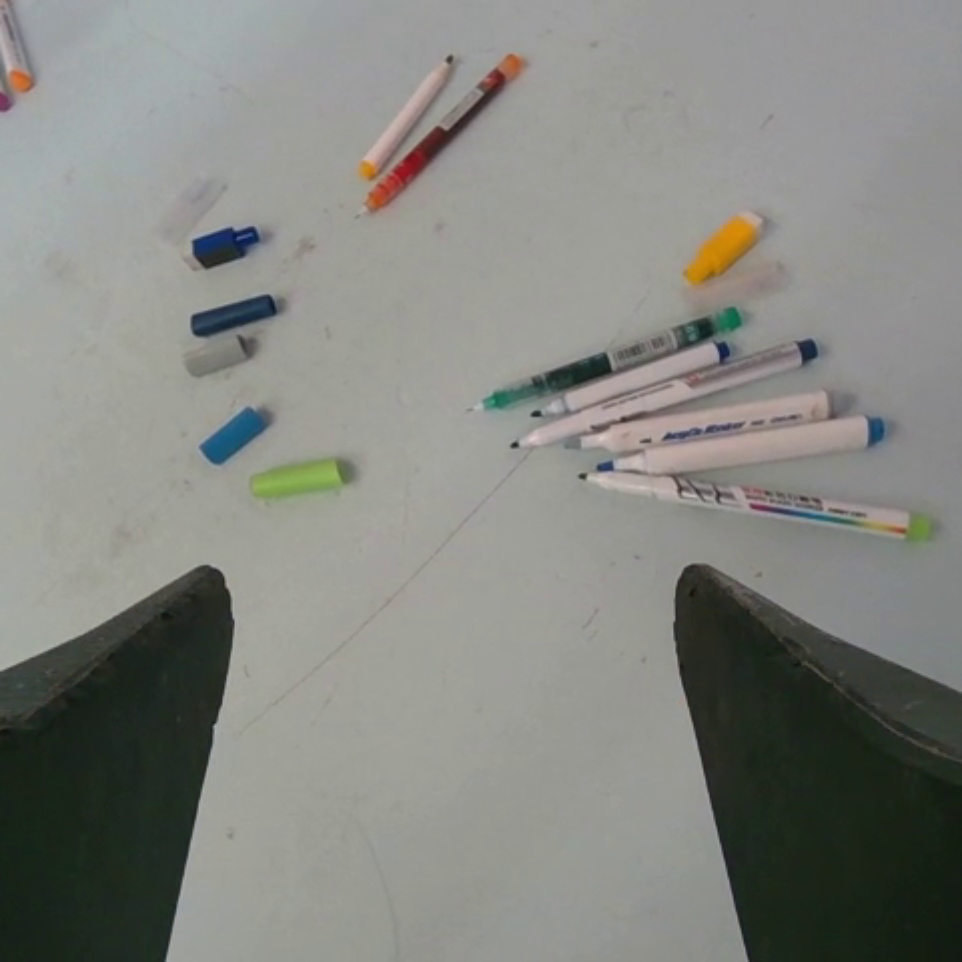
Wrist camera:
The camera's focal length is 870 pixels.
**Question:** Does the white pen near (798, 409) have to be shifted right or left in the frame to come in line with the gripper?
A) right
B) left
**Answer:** B) left

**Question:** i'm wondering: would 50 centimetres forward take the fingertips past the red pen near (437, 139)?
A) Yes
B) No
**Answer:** A) Yes

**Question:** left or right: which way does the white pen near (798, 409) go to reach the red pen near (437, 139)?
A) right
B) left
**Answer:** B) left

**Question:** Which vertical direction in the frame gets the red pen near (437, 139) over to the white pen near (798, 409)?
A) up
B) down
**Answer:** B) down

